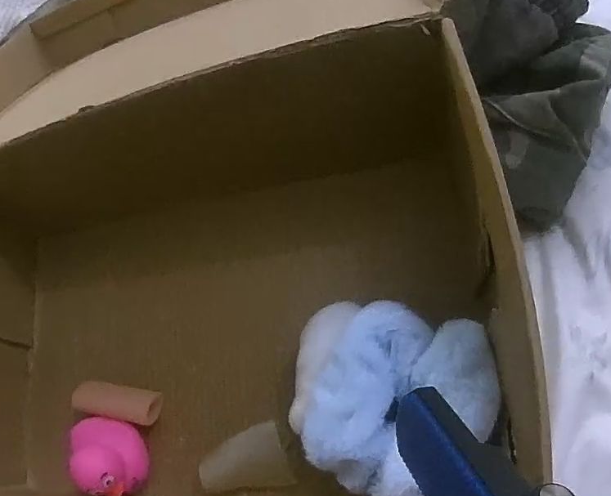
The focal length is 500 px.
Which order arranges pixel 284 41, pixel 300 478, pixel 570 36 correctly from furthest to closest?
pixel 570 36 > pixel 300 478 > pixel 284 41

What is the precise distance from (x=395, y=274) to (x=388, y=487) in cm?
11.1

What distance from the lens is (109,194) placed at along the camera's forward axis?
277mm

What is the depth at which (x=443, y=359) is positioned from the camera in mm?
189

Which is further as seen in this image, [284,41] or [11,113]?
[11,113]

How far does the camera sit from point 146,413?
0.805ft

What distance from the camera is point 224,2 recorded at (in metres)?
0.330

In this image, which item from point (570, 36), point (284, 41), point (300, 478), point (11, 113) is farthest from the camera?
point (11, 113)

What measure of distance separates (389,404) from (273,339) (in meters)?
0.083

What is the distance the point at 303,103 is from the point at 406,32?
5.9 centimetres

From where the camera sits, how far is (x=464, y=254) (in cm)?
24.4

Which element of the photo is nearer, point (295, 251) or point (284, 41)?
point (284, 41)

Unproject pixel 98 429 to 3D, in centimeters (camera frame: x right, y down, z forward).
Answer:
(-10.7, 9.8, 23.9)

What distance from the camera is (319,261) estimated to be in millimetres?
265

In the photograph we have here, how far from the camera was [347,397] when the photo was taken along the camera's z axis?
19.3 centimetres

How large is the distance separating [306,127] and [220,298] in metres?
0.105

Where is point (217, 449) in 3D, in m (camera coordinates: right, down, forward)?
(-0.041, 0.102, 0.237)

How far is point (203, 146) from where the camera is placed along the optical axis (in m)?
0.242

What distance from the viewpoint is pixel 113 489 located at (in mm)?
217

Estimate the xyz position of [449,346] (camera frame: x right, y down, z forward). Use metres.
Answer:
(0.058, 0.038, 0.191)

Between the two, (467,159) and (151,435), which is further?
(151,435)

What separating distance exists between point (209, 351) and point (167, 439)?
53mm

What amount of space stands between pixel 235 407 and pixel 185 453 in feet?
0.122
